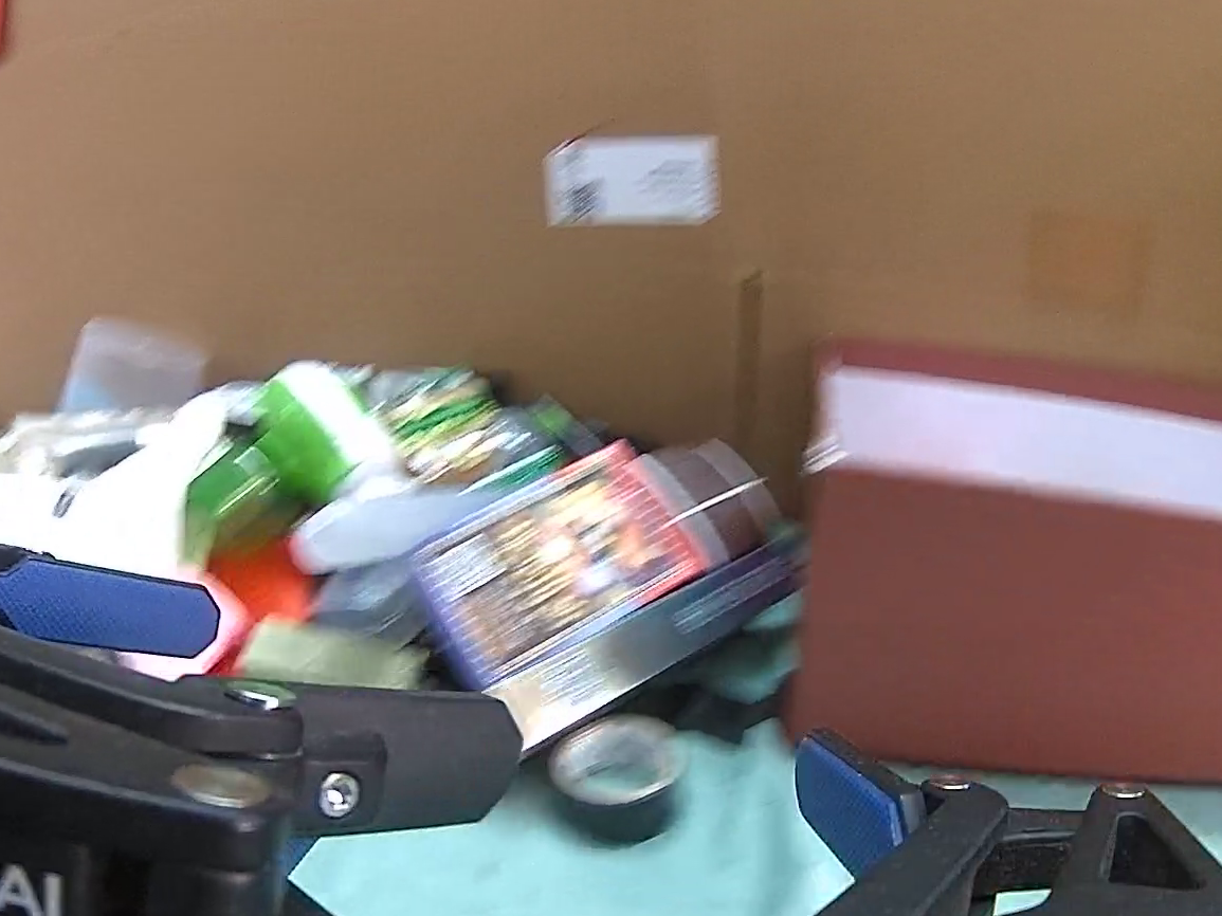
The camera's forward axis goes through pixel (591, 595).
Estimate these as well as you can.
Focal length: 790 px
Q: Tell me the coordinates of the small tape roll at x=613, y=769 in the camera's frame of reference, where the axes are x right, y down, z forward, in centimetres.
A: [1.0, 6.2, 22.9]
